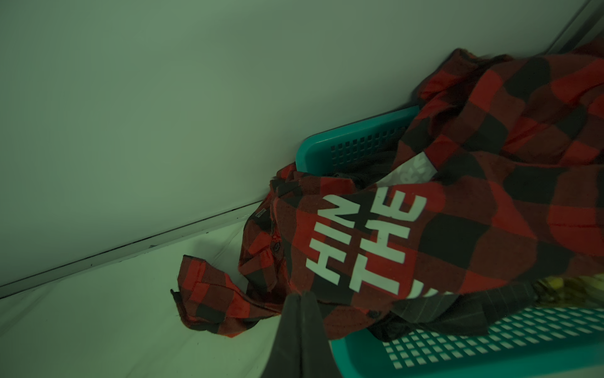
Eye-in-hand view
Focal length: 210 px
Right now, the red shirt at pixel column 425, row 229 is 12.3 cm from the gripper tips.
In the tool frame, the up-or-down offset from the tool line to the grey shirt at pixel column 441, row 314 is 11.2 cm down.
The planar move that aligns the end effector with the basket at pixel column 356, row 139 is 8.2 cm to the right and 0.8 cm up.
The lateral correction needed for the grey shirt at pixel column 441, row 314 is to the right.
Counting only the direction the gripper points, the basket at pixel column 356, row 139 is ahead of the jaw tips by 22.3 cm.
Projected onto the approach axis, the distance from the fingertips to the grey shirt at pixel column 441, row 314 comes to 6.8 cm.
